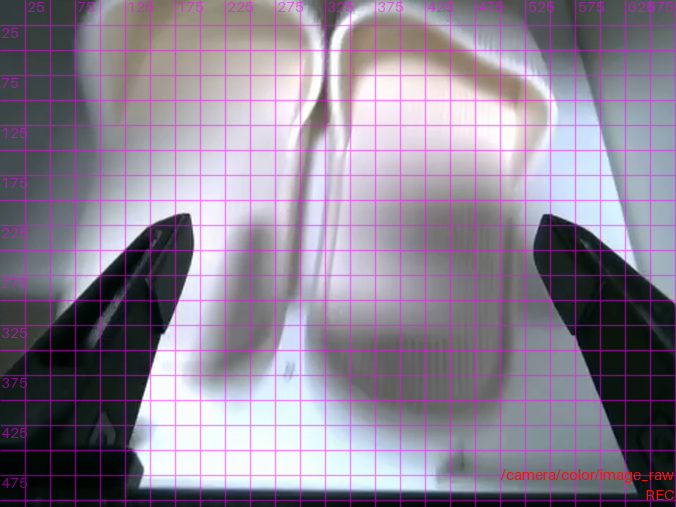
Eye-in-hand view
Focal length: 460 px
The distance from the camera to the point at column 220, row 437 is 14.0 in.
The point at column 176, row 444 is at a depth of 13.9 in.
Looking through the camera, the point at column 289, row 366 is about 14.9 in away.
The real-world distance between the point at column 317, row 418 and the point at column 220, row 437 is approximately 3.0 in.
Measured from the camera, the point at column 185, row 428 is 14.1 in away.
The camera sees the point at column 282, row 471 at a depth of 13.7 in.
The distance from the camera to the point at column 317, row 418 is 14.3 in.
